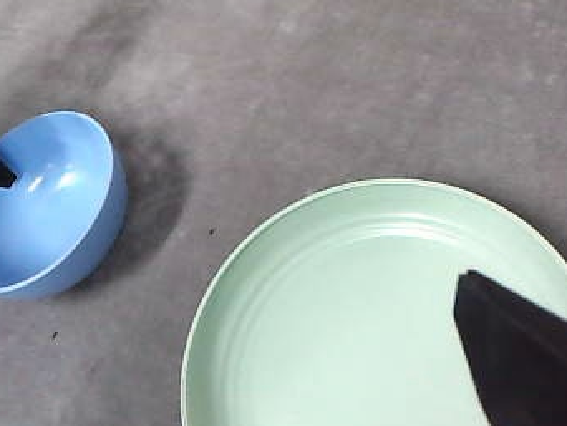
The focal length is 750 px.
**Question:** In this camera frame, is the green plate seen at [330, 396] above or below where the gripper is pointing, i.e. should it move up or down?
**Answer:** Down

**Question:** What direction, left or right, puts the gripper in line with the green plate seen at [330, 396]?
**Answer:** Right

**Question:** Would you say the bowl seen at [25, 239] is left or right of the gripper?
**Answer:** Left

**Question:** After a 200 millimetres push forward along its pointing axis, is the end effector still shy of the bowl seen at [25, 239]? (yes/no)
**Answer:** Yes

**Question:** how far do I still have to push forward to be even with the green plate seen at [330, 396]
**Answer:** 193 millimetres

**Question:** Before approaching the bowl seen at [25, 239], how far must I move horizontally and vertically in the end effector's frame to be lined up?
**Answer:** 108 millimetres to the left, 196 millimetres down

